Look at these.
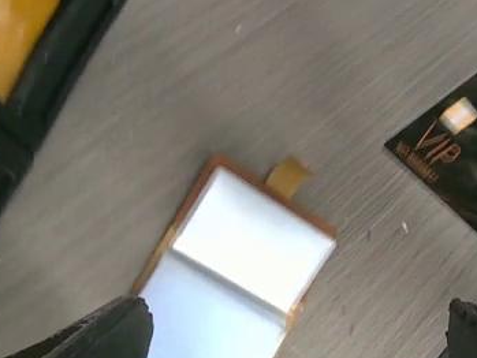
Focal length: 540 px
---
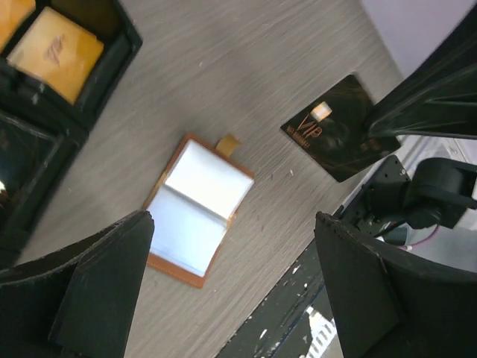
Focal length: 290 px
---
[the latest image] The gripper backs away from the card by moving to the left.
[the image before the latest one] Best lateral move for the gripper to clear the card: left.
